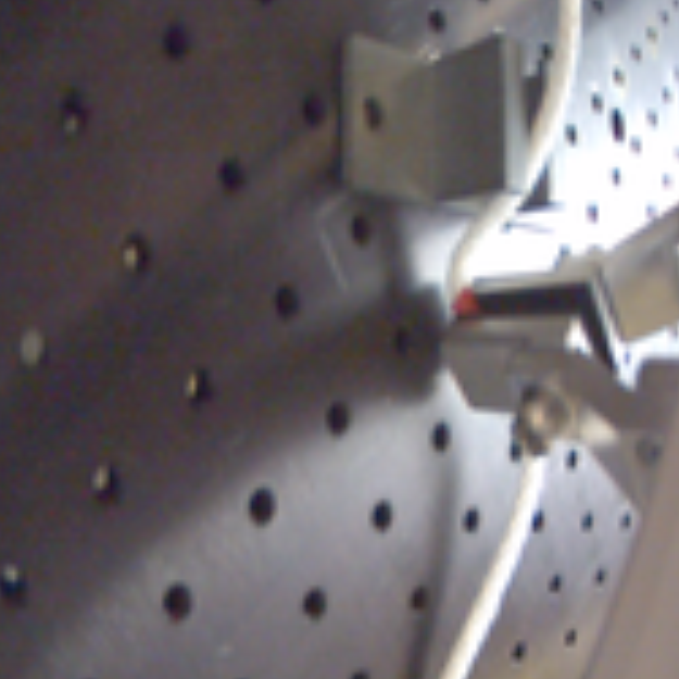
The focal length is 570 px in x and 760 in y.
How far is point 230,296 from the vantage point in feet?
0.386

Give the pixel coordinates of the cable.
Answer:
(545, 138)

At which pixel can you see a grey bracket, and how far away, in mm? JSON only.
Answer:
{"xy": [437, 116], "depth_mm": 142}

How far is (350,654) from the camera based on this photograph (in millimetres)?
137

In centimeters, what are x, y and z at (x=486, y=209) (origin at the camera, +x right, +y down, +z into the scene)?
(3.7, -2.5, 14.1)

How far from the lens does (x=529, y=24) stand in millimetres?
174

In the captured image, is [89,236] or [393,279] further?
[393,279]

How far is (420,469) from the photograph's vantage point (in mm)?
149

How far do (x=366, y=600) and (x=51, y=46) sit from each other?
120 mm

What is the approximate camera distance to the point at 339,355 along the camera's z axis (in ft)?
0.438

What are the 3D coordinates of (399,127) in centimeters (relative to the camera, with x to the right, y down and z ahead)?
(1.5, -4.0, 13.8)

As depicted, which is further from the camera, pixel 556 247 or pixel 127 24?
pixel 556 247

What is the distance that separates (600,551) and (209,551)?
0.534 feet

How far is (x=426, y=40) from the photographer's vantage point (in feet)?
0.483

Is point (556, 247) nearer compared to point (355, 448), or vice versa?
point (355, 448)

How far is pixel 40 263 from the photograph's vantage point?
3.76 inches

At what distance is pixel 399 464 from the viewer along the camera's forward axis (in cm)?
14.4

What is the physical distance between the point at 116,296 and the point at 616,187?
0.621 ft

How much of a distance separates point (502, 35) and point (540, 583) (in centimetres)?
13.5
